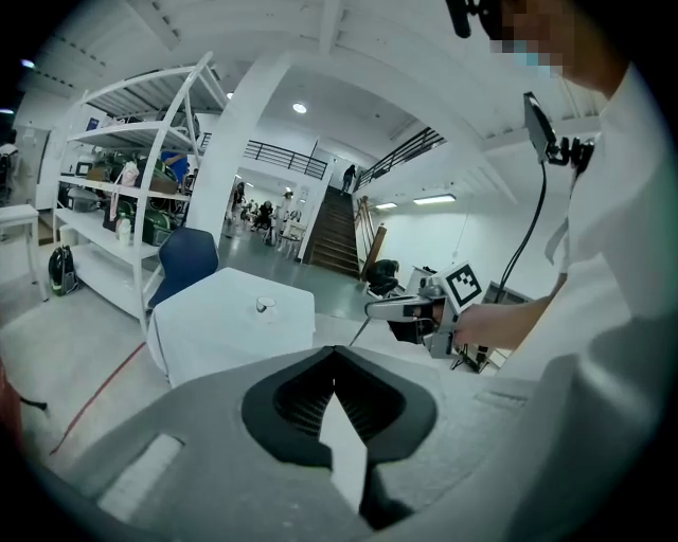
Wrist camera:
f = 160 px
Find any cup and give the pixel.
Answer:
(265,308)
